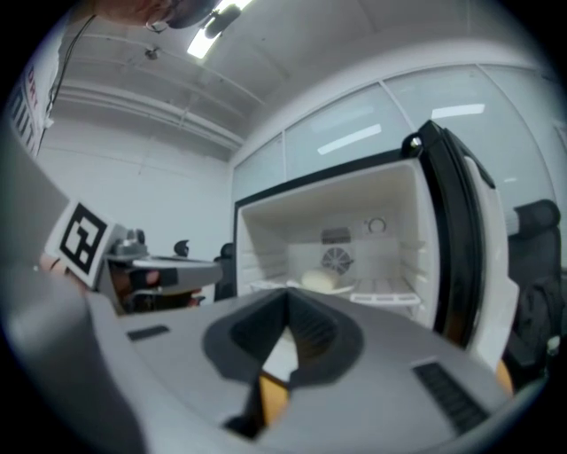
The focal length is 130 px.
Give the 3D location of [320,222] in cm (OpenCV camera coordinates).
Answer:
(10.9, -0.6, 41.2)

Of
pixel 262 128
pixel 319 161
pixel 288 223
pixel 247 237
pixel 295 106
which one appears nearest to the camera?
pixel 247 237

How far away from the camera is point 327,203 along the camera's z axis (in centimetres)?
28.2

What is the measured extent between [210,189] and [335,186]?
2078mm

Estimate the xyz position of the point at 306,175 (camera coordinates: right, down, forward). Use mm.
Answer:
(37, -86, 224)

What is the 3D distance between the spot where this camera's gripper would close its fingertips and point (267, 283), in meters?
0.24

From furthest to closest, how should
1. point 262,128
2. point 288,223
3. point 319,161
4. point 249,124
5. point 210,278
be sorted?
point 249,124 > point 262,128 > point 319,161 > point 288,223 > point 210,278

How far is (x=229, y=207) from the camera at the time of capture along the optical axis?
6.563ft

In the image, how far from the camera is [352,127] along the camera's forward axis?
81.3cm

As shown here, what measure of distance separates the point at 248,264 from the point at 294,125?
1.46 m

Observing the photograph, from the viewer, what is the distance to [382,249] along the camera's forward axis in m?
0.30

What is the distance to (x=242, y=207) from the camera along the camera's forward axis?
0.33 metres

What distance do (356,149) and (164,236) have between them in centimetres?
213.9

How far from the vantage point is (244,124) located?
199.5 centimetres

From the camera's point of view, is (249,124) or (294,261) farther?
(249,124)

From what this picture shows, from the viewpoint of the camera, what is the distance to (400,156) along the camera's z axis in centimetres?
13.7

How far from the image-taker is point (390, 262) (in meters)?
0.28

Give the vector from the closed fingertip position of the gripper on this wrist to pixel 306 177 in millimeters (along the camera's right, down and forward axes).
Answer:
(43, -134, 118)

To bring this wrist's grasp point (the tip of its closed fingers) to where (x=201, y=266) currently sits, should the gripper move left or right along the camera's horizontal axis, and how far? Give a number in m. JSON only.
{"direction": "left", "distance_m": 0.082}

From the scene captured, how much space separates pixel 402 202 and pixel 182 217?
2.03 m

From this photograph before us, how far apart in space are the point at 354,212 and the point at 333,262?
157 millimetres

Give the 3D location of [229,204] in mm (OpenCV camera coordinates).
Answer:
(-867, -305, 1977)

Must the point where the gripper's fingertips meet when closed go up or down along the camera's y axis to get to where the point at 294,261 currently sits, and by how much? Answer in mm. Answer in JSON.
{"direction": "down", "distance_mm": 75}

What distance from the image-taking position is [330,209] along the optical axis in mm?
329

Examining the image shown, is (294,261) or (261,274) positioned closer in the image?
(261,274)

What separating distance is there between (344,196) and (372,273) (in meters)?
0.22

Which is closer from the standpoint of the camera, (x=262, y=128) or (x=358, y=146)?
(x=358, y=146)
